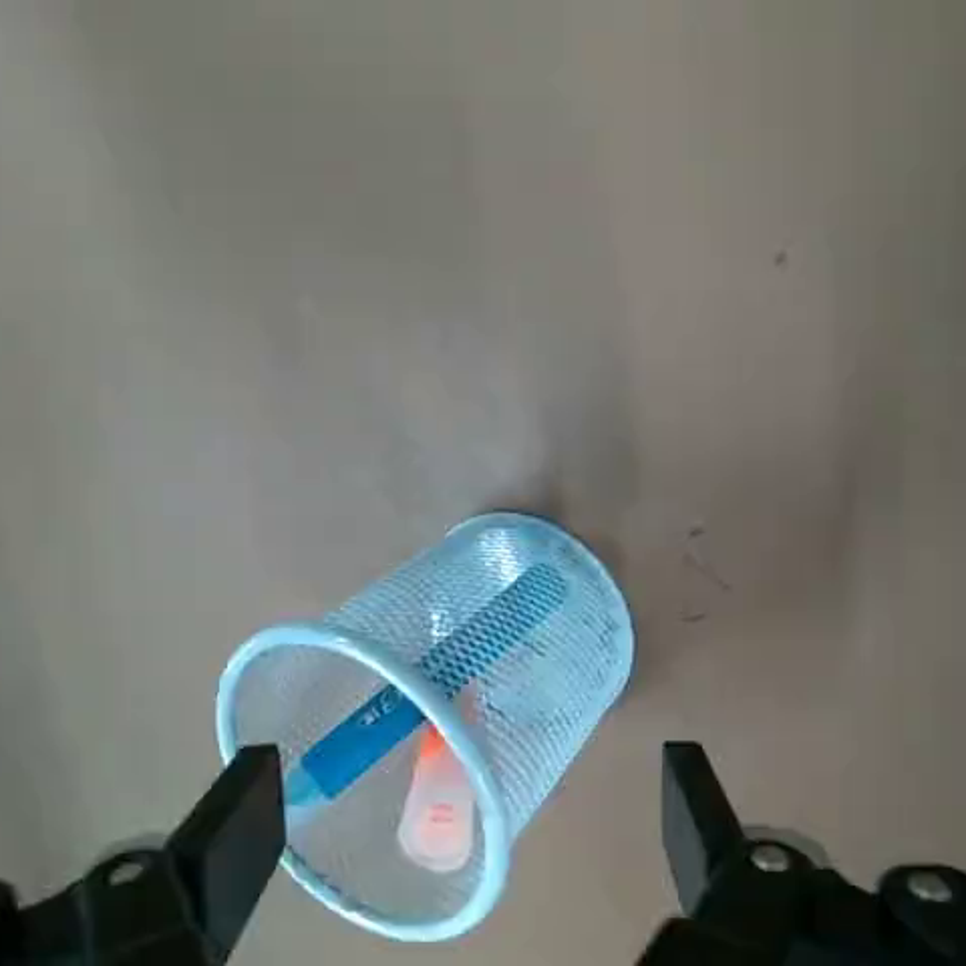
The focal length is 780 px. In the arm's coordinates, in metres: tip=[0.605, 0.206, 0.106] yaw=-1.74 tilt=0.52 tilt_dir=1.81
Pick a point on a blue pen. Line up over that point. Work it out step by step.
Blue pen: at (445, 675)
Going straight down, the gripper lands at: (652, 563)
Error right in the picture ≈ -0.023 m
Error up in the picture ≈ -0.001 m
Picture right, in the arm's axes = (cos(yaw), sin(yaw)) = (cos(-1.74), sin(-1.74)) = (-0.168, -0.986)
Picture up, in the arm's axes = (-sin(yaw), cos(yaw)) = (0.986, -0.168)
Move = error right × picture right + error up × picture up = -0.023 × (-0.168, -0.986) + (-0.001) × (0.986, -0.168) = (0.003, 0.023) m
New position = tip + move = (0.605, 0.206) + (0.003, 0.023) = (0.608, 0.229) m
Distance to move = √(0.003² + 0.023²) = 0.023 m
Lined up before moving (within 0.02 m)? 0.023 ≥ 0.02, so no
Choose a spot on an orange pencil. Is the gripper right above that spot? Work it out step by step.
Orange pencil: at (437, 787)
Going straight down, the gripper lands at: (652, 563)
Error right in the picture ≈ -0.046 m
Error up in the picture ≈ -0.061 m
Picture right, in the arm's axes = (cos(yaw), sin(yaw)) = (cos(-1.74), sin(-1.74)) = (-0.168, -0.986)
Picture up, in the arm's axes = (-sin(yaw), cos(yaw)) = (0.986, -0.168)
Move = error right × picture right + error up × picture up = -0.046 × (-0.168, -0.986) + (-0.061) × (0.986, -0.168) = (-0.052, 0.056) m
New position = tip + move = (0.605, 0.206) + (-0.052, 0.056) = (0.553, 0.262) m
Distance to move = √((-0.052)² + 0.056²) = 0.076 m
Lined up (within 0.02 m)? 0.076 ≥ 0.02, so no
